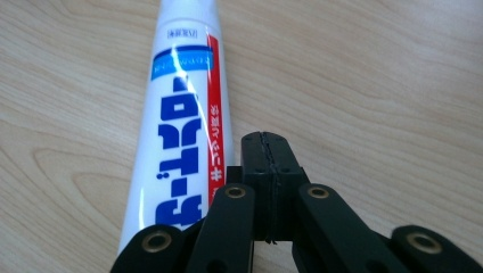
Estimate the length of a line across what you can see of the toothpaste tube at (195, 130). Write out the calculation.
Actual size ≈ 4.3 cm
Edge pixels: (142, 122), (231, 136)
Size in pixels = √((231 - 142)² + (136 - 122)²) = 90 px
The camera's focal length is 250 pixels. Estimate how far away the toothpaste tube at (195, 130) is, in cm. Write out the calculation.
Distance = focal length × actual size / size in pixels = 250 × 4.3 / 90 = 11.9 cm
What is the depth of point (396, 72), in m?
0.172
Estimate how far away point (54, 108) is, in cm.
14.6
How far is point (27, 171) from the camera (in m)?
0.130
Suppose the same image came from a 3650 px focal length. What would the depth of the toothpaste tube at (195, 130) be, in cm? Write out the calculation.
Distance = focal length × actual size / size in pixels = 3650 × 4.3 / 90 = 174.4 cm
